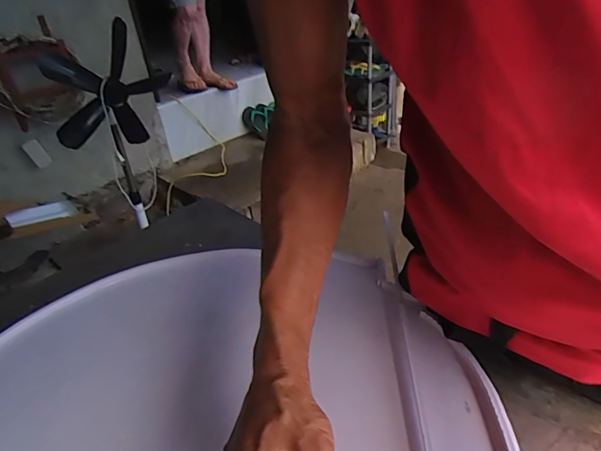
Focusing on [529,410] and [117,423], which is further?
[117,423]

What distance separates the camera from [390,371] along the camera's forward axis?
16.80 inches

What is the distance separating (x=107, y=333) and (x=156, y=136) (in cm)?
164.9

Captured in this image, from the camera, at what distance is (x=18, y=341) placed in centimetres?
50.2

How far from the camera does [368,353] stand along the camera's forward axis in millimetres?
445

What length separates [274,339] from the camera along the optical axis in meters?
0.308

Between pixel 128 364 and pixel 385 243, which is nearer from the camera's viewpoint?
pixel 128 364

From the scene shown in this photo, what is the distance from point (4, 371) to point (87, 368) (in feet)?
0.278

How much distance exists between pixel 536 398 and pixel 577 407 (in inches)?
1.27

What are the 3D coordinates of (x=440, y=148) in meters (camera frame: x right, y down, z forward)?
(0.104, -0.058, 0.320)

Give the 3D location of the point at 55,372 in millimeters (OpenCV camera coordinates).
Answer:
(-274, 164, 486)

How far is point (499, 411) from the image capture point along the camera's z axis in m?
0.378

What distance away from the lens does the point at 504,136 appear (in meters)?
0.220

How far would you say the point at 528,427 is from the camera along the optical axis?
376 millimetres

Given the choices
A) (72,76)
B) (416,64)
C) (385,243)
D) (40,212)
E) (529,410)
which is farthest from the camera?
(40,212)

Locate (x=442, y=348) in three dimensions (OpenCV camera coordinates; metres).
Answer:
(0.145, 0.125, 0.441)

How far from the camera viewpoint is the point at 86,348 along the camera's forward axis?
0.512 meters

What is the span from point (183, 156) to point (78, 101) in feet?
2.284

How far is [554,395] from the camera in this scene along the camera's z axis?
394 millimetres

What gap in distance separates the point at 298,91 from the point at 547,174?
7.72 inches

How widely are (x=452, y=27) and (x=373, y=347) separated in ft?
1.090

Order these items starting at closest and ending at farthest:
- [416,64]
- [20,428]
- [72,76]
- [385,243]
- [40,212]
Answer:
[416,64] → [20,428] → [385,243] → [72,76] → [40,212]
